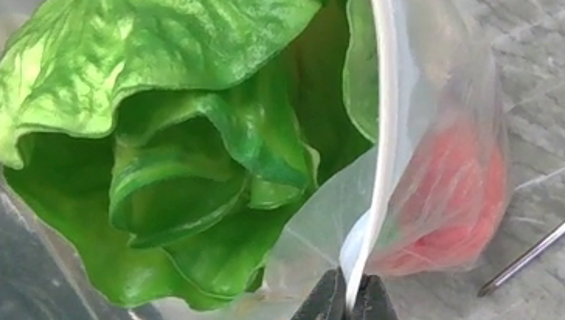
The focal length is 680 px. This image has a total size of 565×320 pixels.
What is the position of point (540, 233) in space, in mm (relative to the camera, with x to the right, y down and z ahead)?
(133, 38, 330)

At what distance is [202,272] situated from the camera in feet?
0.664

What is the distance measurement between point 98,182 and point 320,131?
66 mm

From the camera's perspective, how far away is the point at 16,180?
0.193 m

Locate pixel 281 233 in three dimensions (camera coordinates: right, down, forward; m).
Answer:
(0.000, 0.021, 0.196)

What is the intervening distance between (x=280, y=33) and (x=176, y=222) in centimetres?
6.1

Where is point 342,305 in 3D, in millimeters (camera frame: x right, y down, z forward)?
(11, 26, 118)

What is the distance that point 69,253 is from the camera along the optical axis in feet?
0.704

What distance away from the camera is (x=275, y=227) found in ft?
0.642

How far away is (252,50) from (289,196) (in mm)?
42

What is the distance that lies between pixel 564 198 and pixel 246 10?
226 millimetres

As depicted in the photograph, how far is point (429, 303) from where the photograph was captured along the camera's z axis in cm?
34.0

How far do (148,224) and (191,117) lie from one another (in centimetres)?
3.9

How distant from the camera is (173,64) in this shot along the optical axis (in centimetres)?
16.8

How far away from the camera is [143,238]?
19.3cm

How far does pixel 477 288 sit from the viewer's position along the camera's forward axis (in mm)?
335

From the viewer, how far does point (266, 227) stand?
0.646 ft

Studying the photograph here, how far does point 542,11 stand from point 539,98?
46 millimetres
